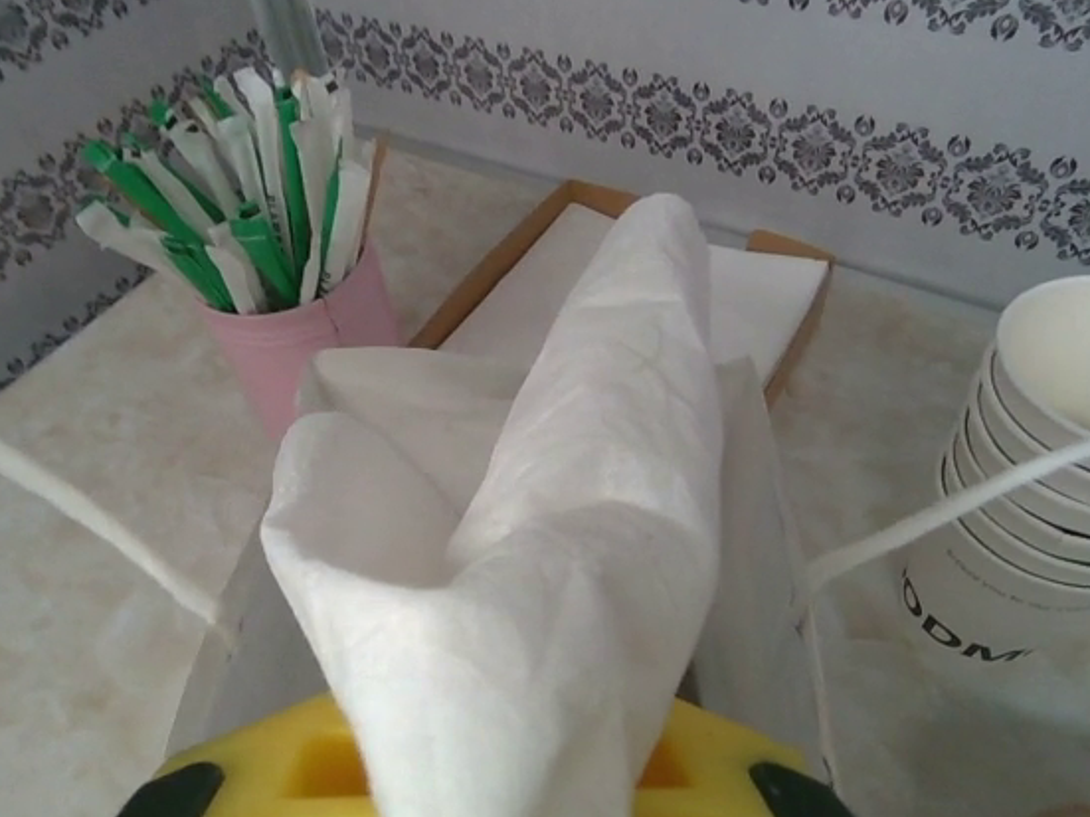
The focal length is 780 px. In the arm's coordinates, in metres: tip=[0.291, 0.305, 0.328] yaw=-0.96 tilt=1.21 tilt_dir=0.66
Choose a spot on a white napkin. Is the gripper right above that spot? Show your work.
White napkin: at (535, 499)
Where the gripper would land: below the picture
Offset right in the picture ≈ 0.008 m
Offset up in the picture ≈ 0.010 m
Picture right, in the arm's axes = (cos(yaw), sin(yaw)) = (cos(-0.96), sin(-0.96)) = (0.574, -0.819)
Picture up, in the arm's axes = (-sin(yaw), cos(yaw)) = (0.819, 0.574)
Move = offset right * picture right + offset up * picture up = 0.008 * (0.574, -0.819) + 0.010 * (0.819, 0.574) = (0.013, -0.001) m
Goal = tip + move = (0.291, 0.305) + (0.013, -0.001) = (0.304, 0.304) m
Distance to move = sqrt(0.013^2 + (-0.001)^2) = 0.013 m
Lined up (within 0.02 m)? 0.013 < 0.02, so yes
